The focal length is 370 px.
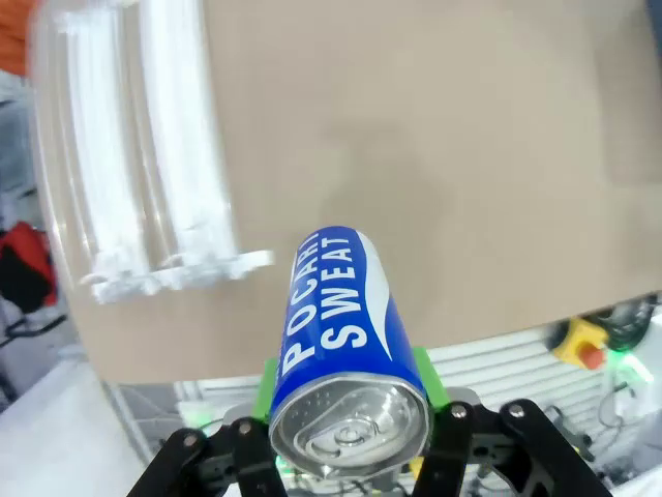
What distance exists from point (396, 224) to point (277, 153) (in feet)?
0.485

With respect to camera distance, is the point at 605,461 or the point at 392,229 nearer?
the point at 392,229

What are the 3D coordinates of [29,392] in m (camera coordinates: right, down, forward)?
(-1.438, 0.585, 1.237)

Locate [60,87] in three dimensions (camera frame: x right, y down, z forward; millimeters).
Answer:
(-363, -234, 350)

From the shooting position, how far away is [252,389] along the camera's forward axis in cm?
61.9

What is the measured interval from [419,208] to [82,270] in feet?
1.429

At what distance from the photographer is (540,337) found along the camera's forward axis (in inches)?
23.17

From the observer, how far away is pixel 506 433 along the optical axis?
0.094 m

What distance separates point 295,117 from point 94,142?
251 mm

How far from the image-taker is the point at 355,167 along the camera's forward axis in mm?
382

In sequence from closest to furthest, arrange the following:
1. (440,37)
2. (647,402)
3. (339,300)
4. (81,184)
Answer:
(339,300)
(440,37)
(81,184)
(647,402)

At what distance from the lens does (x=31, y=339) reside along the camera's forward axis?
4.948 ft

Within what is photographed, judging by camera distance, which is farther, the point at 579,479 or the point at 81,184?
the point at 81,184

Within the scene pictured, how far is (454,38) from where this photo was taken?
1.116ft

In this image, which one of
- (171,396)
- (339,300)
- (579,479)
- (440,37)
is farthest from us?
(171,396)

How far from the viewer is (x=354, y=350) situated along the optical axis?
0.110m

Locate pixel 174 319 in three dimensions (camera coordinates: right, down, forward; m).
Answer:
(-0.206, 0.066, 0.435)

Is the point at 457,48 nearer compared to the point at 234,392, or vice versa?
the point at 457,48

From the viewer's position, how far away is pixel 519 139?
36.8cm

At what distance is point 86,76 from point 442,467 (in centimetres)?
51.8

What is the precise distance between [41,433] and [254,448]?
5.542 feet

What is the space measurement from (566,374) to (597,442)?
10.17 inches

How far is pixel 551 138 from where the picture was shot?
0.366 m
